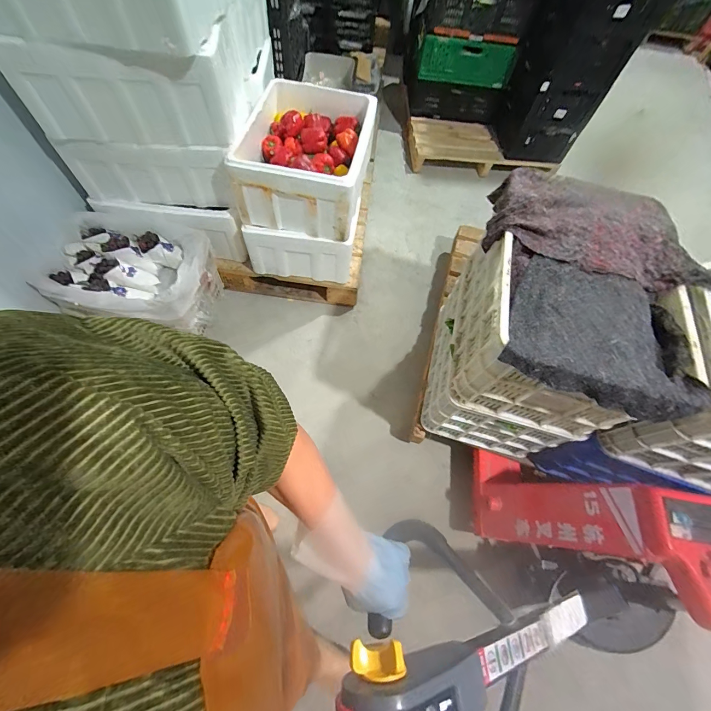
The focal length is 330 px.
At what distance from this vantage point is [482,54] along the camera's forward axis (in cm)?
203.5

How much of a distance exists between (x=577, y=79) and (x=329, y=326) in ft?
6.497

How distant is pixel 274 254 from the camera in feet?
4.703

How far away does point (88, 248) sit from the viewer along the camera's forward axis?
1267 millimetres

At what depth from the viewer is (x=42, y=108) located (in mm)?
1005

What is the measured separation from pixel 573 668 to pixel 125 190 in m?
2.488

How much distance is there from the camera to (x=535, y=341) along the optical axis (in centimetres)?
69.5

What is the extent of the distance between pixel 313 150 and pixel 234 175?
0.407 m

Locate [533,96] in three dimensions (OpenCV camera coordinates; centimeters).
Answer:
(106.2, -154.5, 194.4)

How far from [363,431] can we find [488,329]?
77.5cm

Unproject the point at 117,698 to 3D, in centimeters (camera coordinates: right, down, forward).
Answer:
(-9.7, 14.0, 13.3)

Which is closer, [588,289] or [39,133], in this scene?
[588,289]

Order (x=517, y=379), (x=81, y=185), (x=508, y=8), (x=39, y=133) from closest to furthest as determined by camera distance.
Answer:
1. (x=517, y=379)
2. (x=39, y=133)
3. (x=81, y=185)
4. (x=508, y=8)

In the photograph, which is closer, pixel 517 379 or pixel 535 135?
pixel 517 379

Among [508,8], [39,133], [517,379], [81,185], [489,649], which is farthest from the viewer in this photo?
[508,8]

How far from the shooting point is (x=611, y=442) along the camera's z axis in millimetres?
892

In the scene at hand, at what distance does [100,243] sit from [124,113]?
49.6cm

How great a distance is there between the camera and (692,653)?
1084mm

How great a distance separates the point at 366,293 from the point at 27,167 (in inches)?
53.85

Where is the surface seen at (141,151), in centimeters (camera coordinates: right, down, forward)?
(-75.5, -72.1, 115.0)

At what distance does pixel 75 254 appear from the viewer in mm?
1264

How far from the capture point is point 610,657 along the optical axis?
1.172 meters
